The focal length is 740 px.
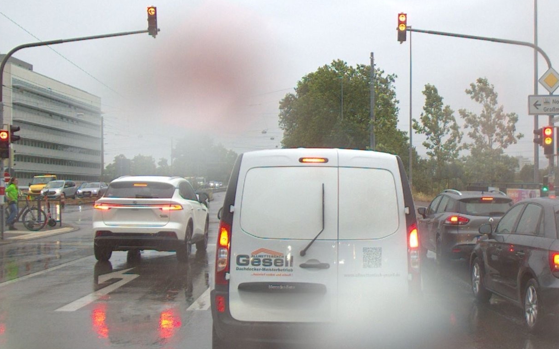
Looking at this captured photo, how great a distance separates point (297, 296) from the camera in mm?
5717

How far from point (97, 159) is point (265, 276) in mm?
9373

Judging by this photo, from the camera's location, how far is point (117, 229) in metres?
14.3

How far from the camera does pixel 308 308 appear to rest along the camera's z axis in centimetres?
570

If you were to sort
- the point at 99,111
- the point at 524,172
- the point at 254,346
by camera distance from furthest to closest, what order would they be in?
the point at 524,172, the point at 99,111, the point at 254,346

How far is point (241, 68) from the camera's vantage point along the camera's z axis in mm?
5758

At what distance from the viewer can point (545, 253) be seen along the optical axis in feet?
23.6

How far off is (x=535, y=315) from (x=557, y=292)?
1.02ft

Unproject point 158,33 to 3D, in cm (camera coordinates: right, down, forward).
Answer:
(-366, -411, 2296)

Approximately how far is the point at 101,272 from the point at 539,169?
20.1m

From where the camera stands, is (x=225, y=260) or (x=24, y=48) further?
(x=24, y=48)

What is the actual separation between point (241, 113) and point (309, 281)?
1.35m

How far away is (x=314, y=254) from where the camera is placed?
5745mm

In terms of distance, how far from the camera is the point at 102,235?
14.4 metres

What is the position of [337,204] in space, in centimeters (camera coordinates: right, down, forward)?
(45, 22, 573)

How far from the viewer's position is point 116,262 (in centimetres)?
1430

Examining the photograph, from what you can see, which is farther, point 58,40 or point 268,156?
point 58,40

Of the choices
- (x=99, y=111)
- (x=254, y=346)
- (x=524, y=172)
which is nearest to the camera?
(x=254, y=346)

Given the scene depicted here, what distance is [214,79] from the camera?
5768 mm

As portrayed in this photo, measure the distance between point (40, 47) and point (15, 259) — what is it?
6.39 meters

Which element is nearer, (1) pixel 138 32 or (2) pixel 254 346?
(2) pixel 254 346

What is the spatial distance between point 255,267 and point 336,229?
686 mm

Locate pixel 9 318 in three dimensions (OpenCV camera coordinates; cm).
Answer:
(-818, 417, 2313)
